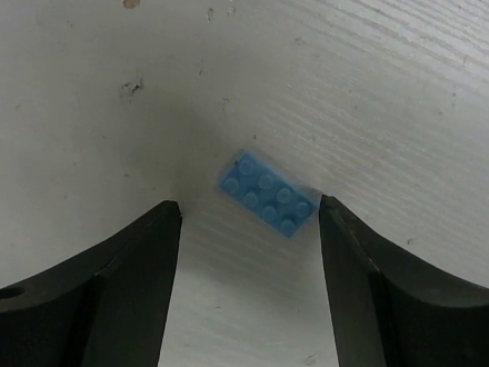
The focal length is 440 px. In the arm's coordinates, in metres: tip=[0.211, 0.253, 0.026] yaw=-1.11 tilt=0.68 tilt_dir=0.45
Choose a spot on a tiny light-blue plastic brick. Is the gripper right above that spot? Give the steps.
Tiny light-blue plastic brick: pixel (251, 181)
Going straight down, the gripper lands at: (249, 206)
Error right in the image ≈ 0.001 m
Error up in the image ≈ 0.008 m
Image right, in the arm's axes = (cos(yaw), sin(yaw)) = (cos(-1.11), sin(-1.11)) = (0.445, -0.896)
Image up, in the arm's axes = (-sin(yaw), cos(yaw)) = (0.896, 0.445)
Move = error right × image right + error up × image up = 0.001 × (0.445, -0.896) + 0.008 × (0.896, 0.445) = (0.008, 0.003) m
Target = tip + move = (0.211, 0.253) + (0.008, 0.003) = (0.219, 0.256) m
Distance to move = √(0.008² + 0.003²) = 0.009 m
Lined up (within 0.02 m)? 0.009 < 0.02, so yes
